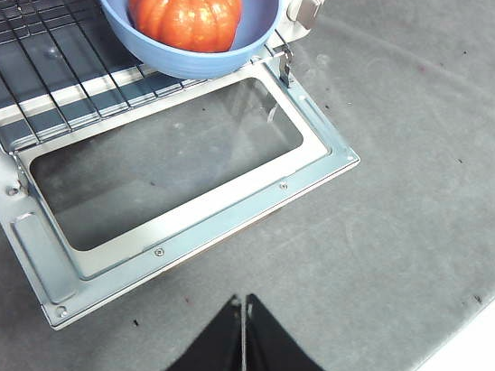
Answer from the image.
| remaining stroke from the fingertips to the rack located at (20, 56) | 0.269 m. |
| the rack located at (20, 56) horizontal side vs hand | Left. |
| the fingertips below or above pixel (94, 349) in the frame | Above. |
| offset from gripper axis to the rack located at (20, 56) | 0.191 m to the left, 0.070 m up. |
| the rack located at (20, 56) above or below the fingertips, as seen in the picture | Above. |
